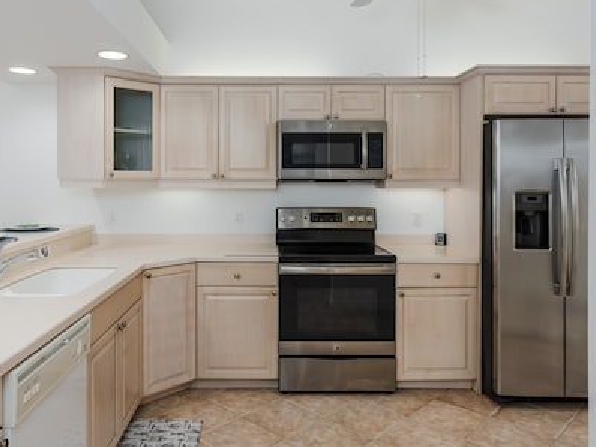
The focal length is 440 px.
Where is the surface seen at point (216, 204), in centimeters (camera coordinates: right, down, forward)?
(-66, -15, 345)

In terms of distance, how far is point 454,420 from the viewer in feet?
9.05

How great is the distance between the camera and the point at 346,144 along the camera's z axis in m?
3.19

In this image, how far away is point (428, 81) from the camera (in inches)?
130

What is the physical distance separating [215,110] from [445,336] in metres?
2.21

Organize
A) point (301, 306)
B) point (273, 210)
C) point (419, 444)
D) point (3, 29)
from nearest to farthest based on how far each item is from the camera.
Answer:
point (3, 29) → point (419, 444) → point (301, 306) → point (273, 210)

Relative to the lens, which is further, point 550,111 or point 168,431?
point 550,111

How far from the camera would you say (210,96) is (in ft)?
10.2

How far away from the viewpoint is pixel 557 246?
9.60 feet

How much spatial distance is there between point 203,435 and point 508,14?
12.2 feet

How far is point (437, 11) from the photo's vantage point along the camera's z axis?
3.60 meters

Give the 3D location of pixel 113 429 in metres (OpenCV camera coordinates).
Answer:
(-0.88, 0.98, 2.02)

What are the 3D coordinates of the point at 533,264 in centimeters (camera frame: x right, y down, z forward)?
(142, 25, 296)

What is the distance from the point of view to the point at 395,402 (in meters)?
2.94

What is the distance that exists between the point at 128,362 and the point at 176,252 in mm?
913

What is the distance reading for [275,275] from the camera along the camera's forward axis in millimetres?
2918

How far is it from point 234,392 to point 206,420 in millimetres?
415

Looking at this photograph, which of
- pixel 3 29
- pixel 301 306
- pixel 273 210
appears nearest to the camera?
pixel 3 29

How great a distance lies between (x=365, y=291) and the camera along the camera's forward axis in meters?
2.98

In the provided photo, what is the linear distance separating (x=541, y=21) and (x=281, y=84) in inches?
82.7

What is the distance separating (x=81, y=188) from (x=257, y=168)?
1395mm

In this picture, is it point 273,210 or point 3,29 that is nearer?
point 3,29

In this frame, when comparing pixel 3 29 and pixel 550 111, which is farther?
pixel 550 111
